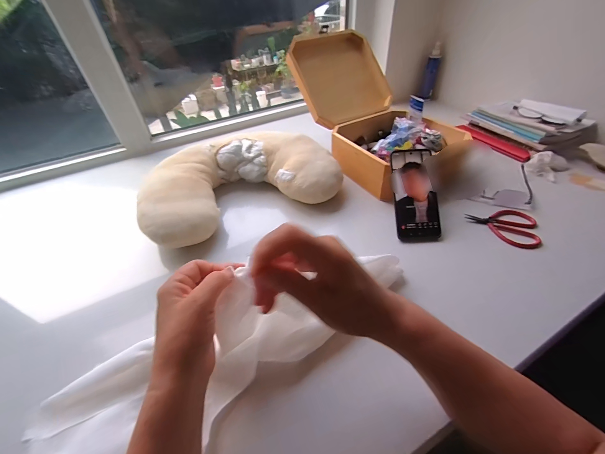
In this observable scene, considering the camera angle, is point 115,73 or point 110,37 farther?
point 110,37

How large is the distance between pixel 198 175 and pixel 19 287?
103.3 centimetres

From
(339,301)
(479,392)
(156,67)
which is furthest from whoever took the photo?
(156,67)

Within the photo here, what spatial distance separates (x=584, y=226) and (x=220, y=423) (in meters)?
0.796

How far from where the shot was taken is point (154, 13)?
1.167 m

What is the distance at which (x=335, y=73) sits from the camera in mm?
763

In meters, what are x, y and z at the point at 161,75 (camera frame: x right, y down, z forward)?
(-0.697, -0.750, 1.308)

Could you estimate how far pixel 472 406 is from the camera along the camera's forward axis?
0.234m

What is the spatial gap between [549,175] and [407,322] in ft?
2.010

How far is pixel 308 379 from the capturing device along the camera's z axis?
1.136ft

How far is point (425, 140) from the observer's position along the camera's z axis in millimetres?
626

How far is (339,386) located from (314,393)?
35mm

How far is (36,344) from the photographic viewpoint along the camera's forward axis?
3.438 feet

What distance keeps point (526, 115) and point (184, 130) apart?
3.215 ft

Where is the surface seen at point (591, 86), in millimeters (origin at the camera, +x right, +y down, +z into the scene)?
(665, -324, 609)

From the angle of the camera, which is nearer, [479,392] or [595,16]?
[479,392]

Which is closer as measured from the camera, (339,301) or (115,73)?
(339,301)

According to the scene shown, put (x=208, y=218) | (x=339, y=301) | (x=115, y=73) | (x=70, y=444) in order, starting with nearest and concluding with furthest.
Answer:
(x=339, y=301)
(x=70, y=444)
(x=208, y=218)
(x=115, y=73)

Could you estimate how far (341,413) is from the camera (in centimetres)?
34.7

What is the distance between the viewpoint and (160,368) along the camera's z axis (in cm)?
21.2

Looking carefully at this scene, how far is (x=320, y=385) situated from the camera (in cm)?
35.1

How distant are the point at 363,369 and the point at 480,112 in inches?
29.67

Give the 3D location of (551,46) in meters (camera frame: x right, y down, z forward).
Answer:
(0.625, -0.452, 0.663)
